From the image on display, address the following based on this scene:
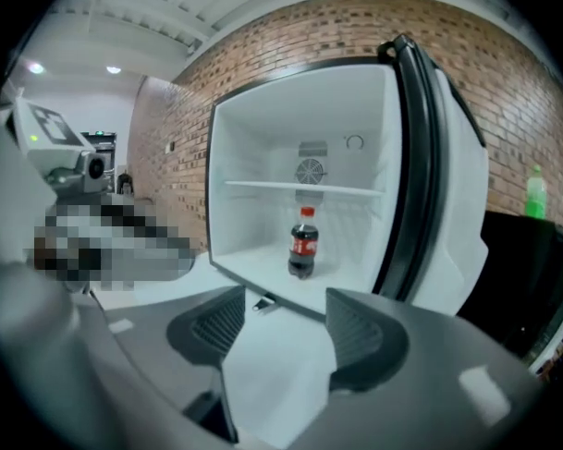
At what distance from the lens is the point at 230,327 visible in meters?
0.089

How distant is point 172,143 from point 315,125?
1652 millimetres

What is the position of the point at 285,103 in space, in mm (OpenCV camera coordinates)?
(7, -267, 246)

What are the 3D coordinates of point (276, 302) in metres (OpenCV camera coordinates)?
(-0.010, 0.168, 0.280)

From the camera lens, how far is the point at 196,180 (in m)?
1.006

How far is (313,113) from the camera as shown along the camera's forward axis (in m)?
0.273

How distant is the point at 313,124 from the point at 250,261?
41.8 cm

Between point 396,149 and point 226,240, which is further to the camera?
point 226,240

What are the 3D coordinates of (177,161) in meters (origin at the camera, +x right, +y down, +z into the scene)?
(-1.060, -0.640, 1.145)

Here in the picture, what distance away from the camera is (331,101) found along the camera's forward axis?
21.7 cm

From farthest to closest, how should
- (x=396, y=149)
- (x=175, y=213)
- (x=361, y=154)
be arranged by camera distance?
(x=175, y=213) → (x=361, y=154) → (x=396, y=149)

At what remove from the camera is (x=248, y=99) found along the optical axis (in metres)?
0.239

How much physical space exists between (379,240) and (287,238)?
1.077ft

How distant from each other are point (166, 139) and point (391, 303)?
2160 millimetres

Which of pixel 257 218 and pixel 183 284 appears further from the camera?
pixel 257 218

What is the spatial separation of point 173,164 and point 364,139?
169.1 centimetres

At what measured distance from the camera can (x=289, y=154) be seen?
0.418m

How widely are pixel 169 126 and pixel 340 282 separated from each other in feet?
7.071

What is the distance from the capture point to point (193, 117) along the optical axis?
917mm

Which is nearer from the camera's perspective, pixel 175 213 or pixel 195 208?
pixel 195 208

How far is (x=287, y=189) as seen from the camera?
1.477ft

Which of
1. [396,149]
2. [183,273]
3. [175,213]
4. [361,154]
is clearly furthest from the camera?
[175,213]

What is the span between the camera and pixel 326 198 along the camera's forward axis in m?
0.391
